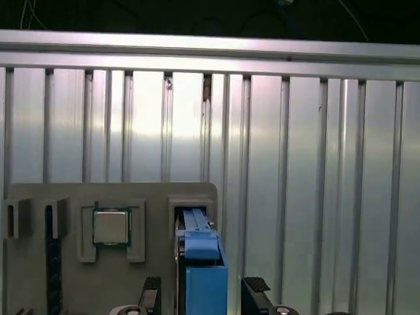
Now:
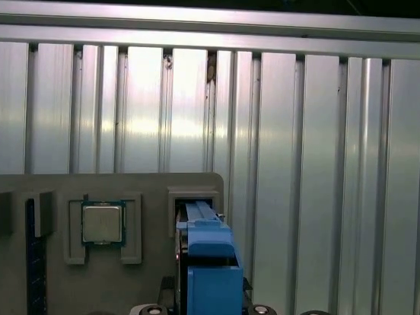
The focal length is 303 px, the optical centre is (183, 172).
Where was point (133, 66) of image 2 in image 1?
[138, 88]
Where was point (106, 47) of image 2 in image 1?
[113, 71]
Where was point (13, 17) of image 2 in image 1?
[32, 45]
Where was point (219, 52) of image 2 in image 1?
[213, 75]
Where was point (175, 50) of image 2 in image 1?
[174, 73]
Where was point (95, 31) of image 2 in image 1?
[104, 57]
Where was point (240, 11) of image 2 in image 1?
[232, 38]
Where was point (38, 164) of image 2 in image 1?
[54, 173]
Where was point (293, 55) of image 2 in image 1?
[279, 77]
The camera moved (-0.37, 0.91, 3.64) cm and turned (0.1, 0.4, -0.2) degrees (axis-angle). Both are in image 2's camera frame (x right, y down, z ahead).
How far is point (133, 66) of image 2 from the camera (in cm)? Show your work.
In image 1: (138, 88)
Lens distortion: small
Without the rotation = (138, 88) rotated by (-0.1, -0.4, 0.2) degrees = (136, 88)
Disparity in y = 88 - 66 = 22 px
Pixels from centre = 88 - 172 = -84 px
Depth = (focal length * move down - pixels from centre * move ahead) / disparity = (303 * 0.91 - (-84) * 3.64) / 22 = (275.73 - (-305.76)) / 22 = 581.49 / 22 = 26.4 cm
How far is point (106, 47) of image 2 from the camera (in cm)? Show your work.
In image 1: (113, 71)
Lens distortion: small
Without the rotation = (113, 71) rotated by (-0.1, -0.4, 0.2) degrees = (111, 71)
Disparity in y = 71 - 47 = 24 px
Pixels from centre = 71 - 172 = -101 px
Depth = (focal length * move down - pixels from centre * move ahead) / disparity = (303 * 0.91 - (-101) * 3.64) / 24 = (275.73 - (-367.64)) / 24 = 643.37 / 24 = 26.8 cm
